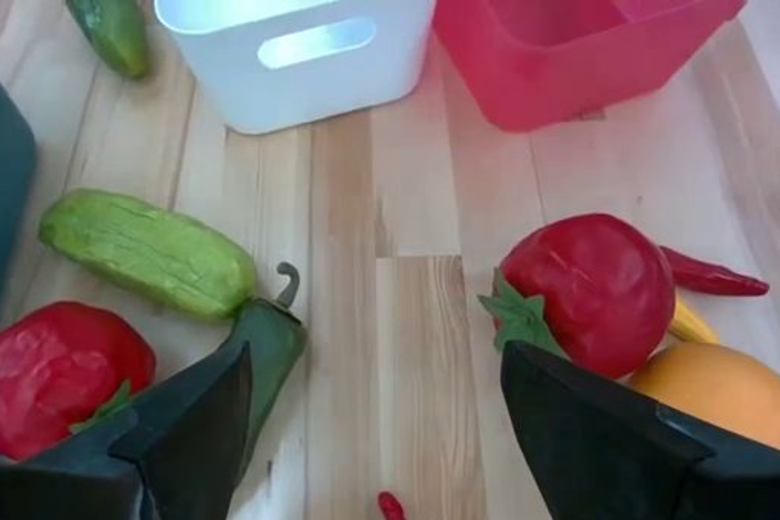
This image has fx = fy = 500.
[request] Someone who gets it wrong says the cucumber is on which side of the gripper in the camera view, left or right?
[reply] right
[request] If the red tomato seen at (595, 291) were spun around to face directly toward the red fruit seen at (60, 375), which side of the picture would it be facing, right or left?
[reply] left
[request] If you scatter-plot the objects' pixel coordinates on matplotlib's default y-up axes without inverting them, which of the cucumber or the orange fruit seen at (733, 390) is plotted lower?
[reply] the cucumber
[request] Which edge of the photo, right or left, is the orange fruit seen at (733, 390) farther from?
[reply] left
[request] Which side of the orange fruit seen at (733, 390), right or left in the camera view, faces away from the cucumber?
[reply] right
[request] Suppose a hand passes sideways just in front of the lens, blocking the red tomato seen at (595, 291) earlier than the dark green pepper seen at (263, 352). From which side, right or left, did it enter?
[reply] right
